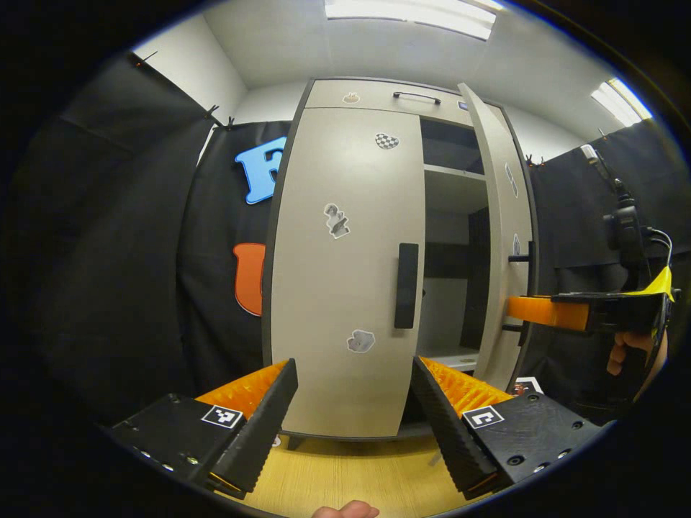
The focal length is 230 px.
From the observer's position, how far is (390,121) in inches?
14.66

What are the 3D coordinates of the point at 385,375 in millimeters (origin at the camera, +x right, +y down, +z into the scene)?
(64, 221, 336)

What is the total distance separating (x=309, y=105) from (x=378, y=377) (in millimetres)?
608

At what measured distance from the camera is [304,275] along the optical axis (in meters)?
0.35

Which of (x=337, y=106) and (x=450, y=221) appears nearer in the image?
(x=337, y=106)

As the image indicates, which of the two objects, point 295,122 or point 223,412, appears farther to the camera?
point 295,122

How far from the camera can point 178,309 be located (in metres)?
0.68

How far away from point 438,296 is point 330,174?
51.8 cm

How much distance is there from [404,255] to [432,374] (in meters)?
0.22

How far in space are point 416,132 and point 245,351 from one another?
904 millimetres

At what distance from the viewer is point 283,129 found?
0.87 meters

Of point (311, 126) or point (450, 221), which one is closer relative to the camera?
point (311, 126)

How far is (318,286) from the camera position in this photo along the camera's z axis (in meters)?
0.35

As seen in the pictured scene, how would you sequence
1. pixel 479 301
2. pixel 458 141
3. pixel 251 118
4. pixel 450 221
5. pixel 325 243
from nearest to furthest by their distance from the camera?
1. pixel 325 243
2. pixel 458 141
3. pixel 479 301
4. pixel 450 221
5. pixel 251 118

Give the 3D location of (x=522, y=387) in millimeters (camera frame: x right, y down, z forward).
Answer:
(519, 437, 425)

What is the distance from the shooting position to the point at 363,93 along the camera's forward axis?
38.3 centimetres

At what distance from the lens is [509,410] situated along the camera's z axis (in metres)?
0.06

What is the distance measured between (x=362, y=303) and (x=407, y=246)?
11.8cm

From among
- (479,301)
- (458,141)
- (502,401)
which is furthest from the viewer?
(479,301)

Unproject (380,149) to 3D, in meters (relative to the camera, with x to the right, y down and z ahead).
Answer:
(0.059, -0.223, 0.365)

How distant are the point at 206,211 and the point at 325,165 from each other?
0.65 meters

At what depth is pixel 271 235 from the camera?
1.152ft

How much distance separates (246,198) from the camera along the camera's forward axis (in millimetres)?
811
